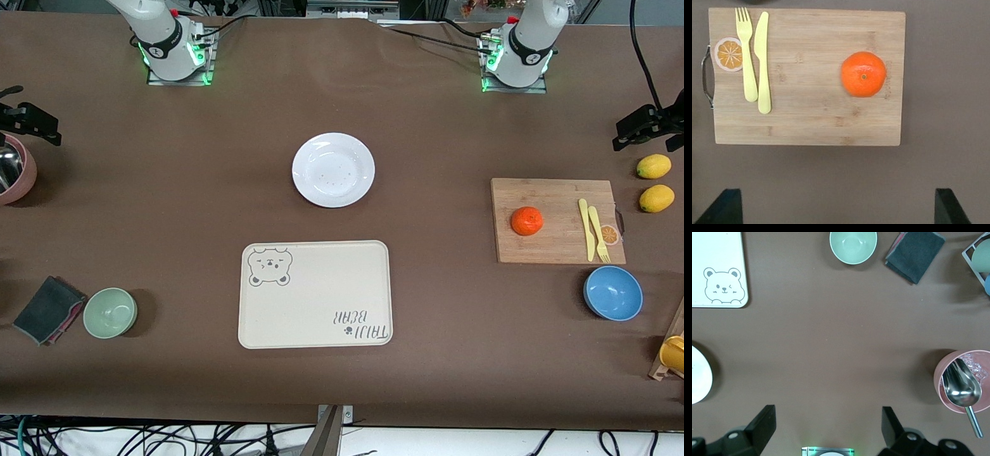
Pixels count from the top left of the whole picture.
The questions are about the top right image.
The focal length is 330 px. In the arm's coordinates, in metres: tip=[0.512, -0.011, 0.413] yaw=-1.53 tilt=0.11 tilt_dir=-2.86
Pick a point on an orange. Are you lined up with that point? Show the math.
Orange: pixel (864, 74)
Going straight down, the gripper lands at: (847, 68)
Offset right in the image ≈ 0.026 m
Offset up in the image ≈ -0.007 m
Image right, in the arm's axes = (cos(yaw), sin(yaw)) = (cos(-1.53), sin(-1.53)) = (0.041, -0.999)
Image up, in the arm's axes = (-sin(yaw), cos(yaw)) = (0.999, 0.041)
Move = offset right × image right + offset up × image up = 0.026 × (0.041, -0.999) + (-0.007) × (0.999, 0.041) = (-0.006, -0.026) m
Goal = tip + move = (0.512, -0.011) + (-0.006, -0.026) = (0.506, -0.037) m
Length of the move = √((-0.006)² + (-0.026)²) = 0.027 m
Lined up (within 0.02 m)? 0.027 ≥ 0.02, so no
